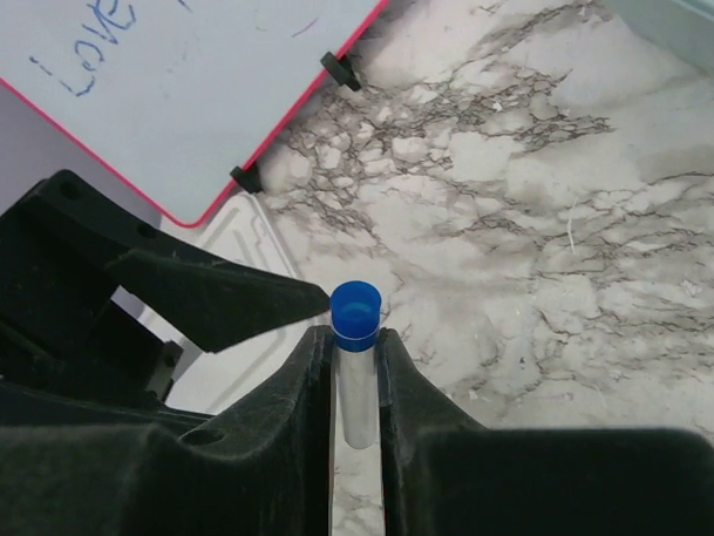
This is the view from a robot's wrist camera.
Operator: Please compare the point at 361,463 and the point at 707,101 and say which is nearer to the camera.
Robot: point at 707,101
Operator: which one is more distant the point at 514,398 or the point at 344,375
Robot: point at 514,398
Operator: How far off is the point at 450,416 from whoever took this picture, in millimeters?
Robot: 82
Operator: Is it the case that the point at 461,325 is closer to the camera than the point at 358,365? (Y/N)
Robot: N
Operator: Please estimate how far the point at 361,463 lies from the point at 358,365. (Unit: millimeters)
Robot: 321
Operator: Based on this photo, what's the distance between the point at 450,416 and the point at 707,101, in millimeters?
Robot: 326
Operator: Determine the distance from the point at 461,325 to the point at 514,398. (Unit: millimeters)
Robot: 66
